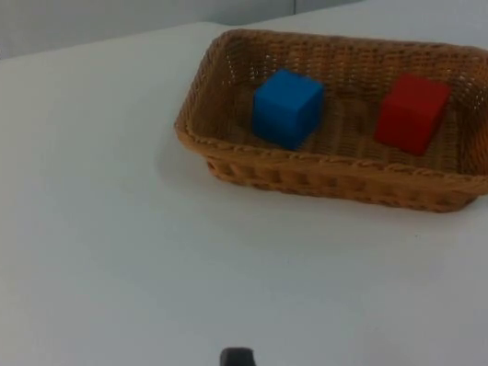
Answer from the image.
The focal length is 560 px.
Question: Pushing the red cube at (411,114) from its left side in the image, would it travel toward the middle or the edge of the photo?
A. the edge B. the middle
Answer: A. the edge

Question: Moving the basket at (339,163) the greatest distance sideways to touch a side border, which border, left or right, would it touch?
A. right B. left
Answer: B. left

Question: If you reflected this image in a mirror held along its side edge, would the reflection show the blue cube at (288,100) to the left or right of the red cube at (411,114)?
A. right B. left
Answer: A. right

Question: Which side of the photo is the basket at (339,163) not on, right or left?
A. left B. right
Answer: A. left

